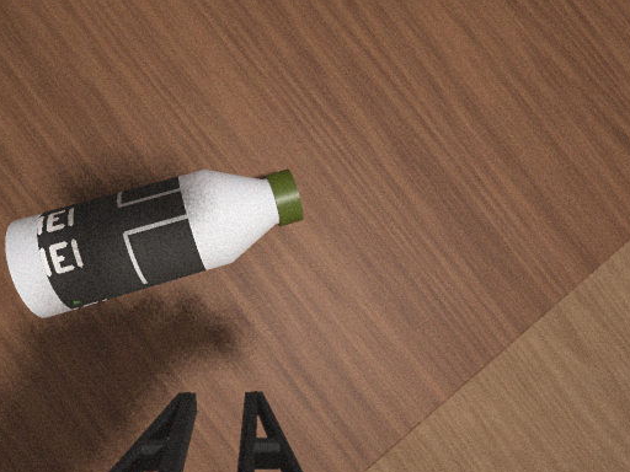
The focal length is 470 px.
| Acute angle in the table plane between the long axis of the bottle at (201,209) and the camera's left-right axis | 17° |
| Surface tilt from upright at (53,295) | 47° |
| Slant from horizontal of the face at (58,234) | 21° |
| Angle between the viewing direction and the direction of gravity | 10° |
